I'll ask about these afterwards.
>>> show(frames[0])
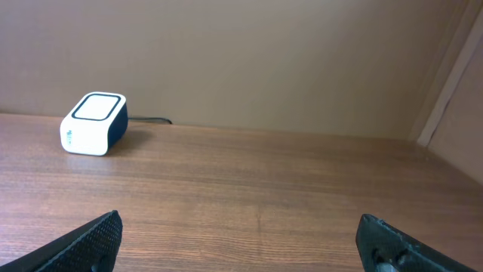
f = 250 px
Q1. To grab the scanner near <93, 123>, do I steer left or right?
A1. left

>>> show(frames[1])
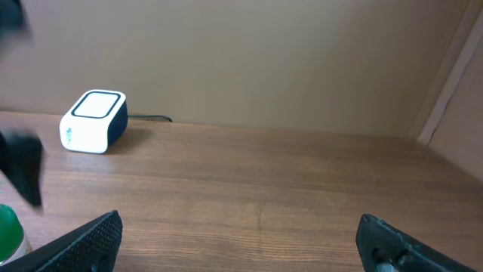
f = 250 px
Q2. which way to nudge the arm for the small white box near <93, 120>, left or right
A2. left

